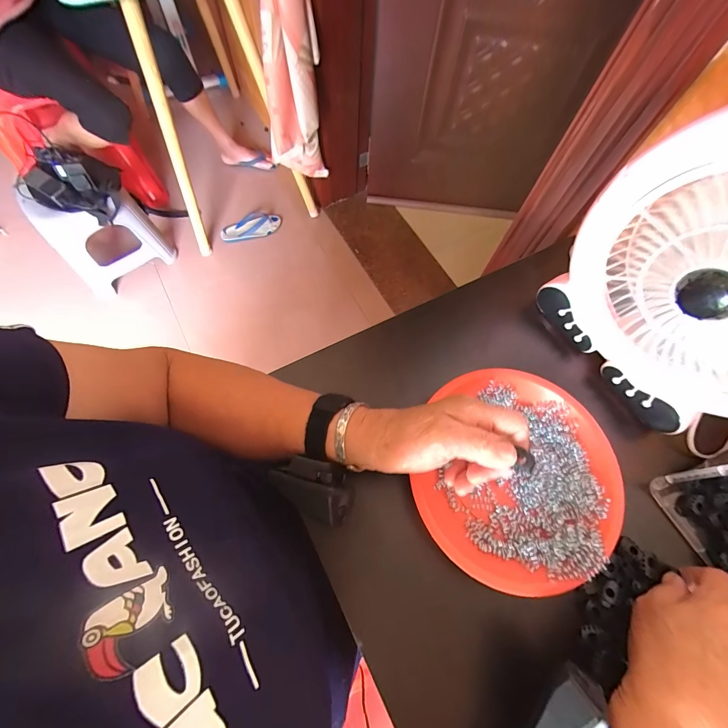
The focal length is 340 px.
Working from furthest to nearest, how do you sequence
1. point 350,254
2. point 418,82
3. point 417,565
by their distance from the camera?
1. point 350,254
2. point 418,82
3. point 417,565

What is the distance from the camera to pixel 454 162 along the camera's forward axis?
1.334m

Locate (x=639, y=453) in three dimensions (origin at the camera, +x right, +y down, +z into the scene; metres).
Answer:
(0.313, 0.102, 0.385)

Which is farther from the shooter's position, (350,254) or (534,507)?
(350,254)

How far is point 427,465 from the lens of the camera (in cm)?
23.3

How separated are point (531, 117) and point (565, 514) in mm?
1310

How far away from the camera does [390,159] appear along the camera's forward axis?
1392mm

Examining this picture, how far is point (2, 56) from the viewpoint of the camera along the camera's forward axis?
32.19 inches

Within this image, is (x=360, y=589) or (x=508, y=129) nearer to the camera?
(x=360, y=589)

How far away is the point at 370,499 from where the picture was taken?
15.07 inches

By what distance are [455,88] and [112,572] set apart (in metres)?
1.347

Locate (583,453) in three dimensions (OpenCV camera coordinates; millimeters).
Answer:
(216, 88, 333)

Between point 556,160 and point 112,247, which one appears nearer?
point 556,160

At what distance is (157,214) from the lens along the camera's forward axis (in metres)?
1.369

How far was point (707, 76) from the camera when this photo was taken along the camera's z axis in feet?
1.002

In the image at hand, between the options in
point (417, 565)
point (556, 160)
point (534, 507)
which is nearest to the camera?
point (534, 507)

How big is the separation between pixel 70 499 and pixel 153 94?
3.924ft

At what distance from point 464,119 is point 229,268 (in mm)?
1023

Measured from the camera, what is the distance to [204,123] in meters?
1.346

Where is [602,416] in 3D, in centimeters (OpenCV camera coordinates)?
(28.5, 6.2, 40.5)

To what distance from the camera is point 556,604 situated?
0.996 ft

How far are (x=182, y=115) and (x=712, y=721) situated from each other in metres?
1.887

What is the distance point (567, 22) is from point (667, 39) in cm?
84.6
